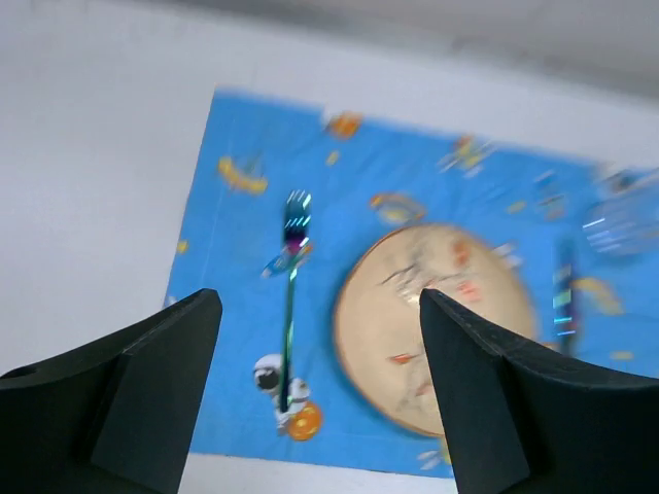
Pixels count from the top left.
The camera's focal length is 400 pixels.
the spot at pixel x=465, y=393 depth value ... 4.0in
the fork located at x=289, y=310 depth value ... 15.3in
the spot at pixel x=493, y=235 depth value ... 17.1in
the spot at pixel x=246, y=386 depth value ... 14.5in
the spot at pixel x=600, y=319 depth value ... 16.9in
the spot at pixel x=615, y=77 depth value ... 20.4in
